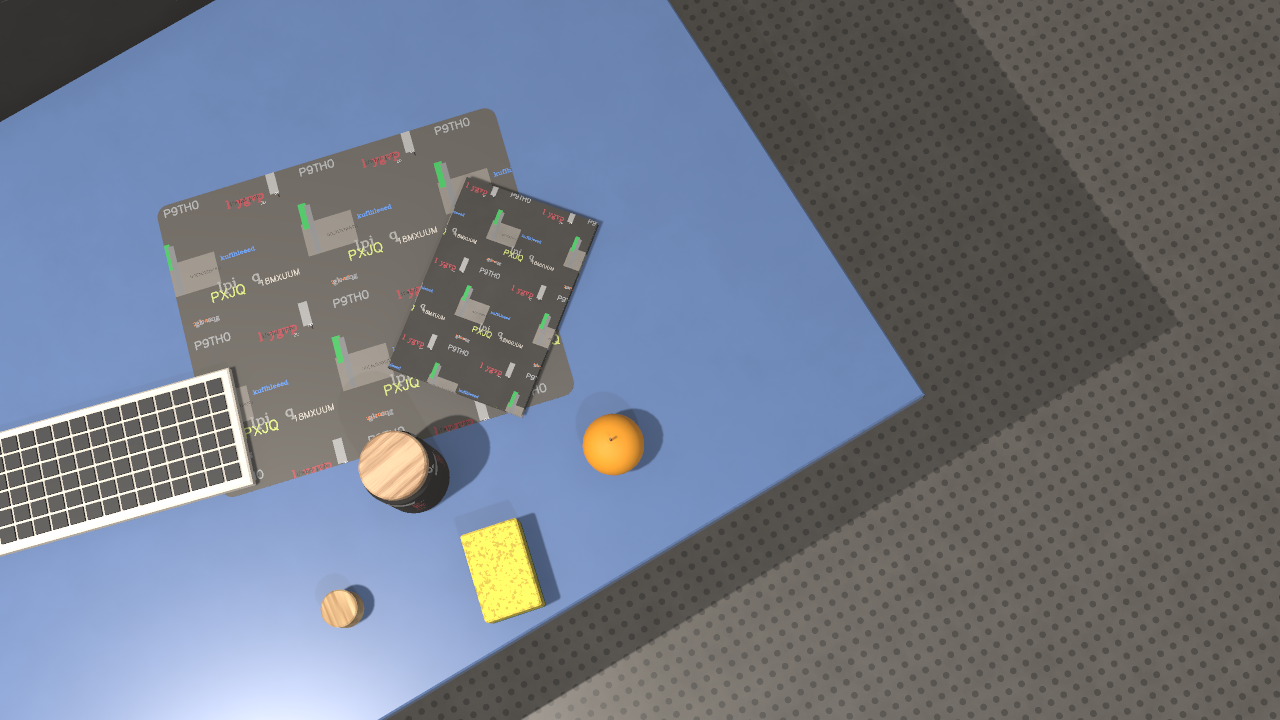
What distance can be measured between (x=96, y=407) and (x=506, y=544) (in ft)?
1.556

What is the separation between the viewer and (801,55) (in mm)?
2481

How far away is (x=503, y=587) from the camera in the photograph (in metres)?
1.485

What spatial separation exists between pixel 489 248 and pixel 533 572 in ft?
1.158

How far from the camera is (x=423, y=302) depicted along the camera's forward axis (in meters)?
1.580

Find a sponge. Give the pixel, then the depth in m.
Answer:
[502,571], 1.489 m

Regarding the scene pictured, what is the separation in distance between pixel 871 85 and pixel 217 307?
1271mm

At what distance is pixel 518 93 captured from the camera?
1634mm

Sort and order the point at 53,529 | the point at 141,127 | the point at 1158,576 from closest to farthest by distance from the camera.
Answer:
the point at 53,529 < the point at 141,127 < the point at 1158,576

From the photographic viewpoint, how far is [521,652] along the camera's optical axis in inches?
90.76

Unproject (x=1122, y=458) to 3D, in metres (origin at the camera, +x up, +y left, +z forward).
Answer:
(-0.155, -0.757, 2.306)

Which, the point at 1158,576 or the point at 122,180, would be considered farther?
the point at 1158,576

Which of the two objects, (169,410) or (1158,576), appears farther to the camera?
(1158,576)

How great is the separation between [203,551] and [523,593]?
0.351m

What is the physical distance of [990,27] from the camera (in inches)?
97.20

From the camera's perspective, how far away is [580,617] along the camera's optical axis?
7.580ft

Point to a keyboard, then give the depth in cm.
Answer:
(121, 461), 155.8 cm

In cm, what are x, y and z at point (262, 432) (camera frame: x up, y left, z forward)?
(-7.8, 40.4, 157.2)

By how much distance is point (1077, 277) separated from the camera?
2371 millimetres
